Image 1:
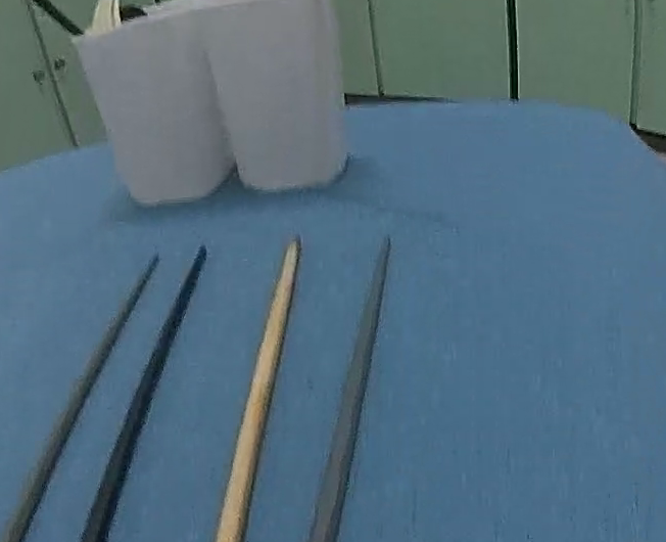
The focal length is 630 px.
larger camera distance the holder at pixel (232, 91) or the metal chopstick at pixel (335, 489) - The holder.
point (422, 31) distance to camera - 191 centimeters.
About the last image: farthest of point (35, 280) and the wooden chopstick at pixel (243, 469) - Point (35, 280).
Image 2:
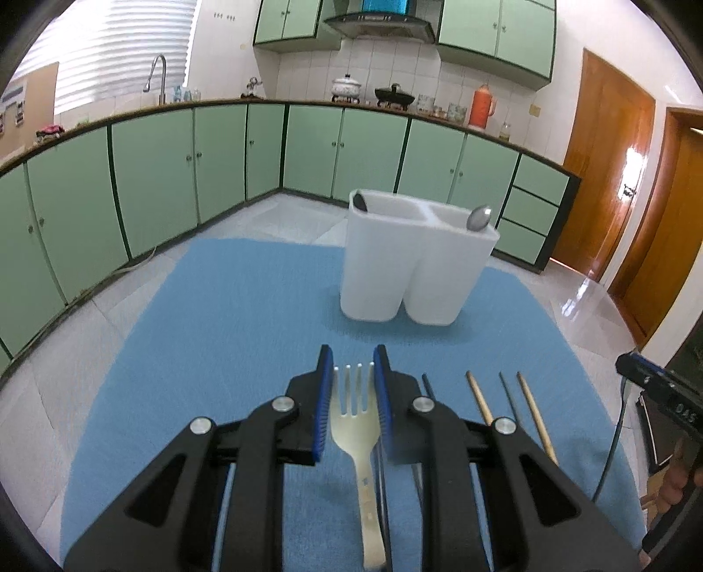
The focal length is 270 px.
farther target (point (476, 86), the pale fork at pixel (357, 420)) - Point (476, 86).
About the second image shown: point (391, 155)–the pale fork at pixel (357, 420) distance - 182 centimeters.
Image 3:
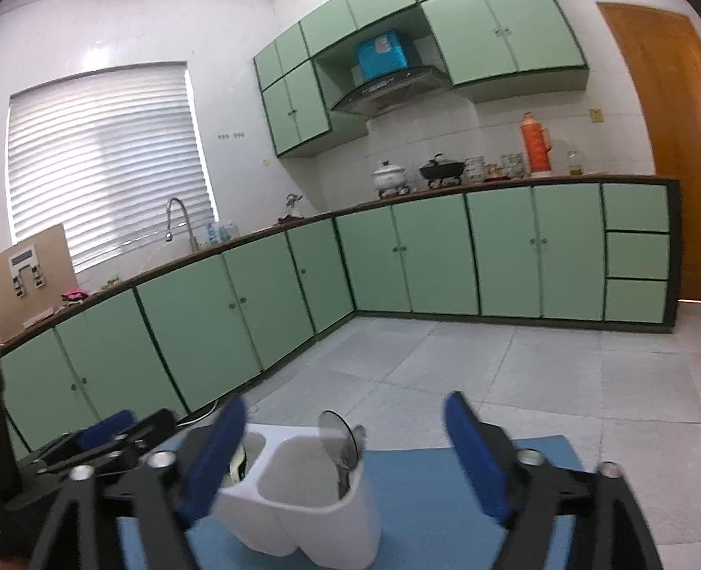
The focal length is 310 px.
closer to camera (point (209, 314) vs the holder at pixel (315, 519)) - The holder at pixel (315, 519).
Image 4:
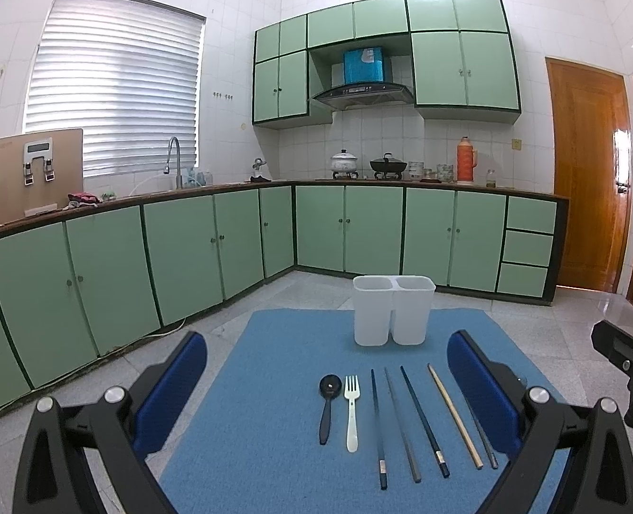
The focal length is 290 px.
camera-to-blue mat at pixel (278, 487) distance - 25 centimeters.
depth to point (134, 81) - 147 centimeters.
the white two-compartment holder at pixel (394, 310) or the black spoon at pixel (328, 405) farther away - The white two-compartment holder.
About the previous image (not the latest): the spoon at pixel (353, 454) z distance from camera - 17 centimeters.
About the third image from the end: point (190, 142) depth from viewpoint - 107 centimeters.
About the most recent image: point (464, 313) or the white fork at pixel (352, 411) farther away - Point (464, 313).
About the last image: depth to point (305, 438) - 33 centimeters.
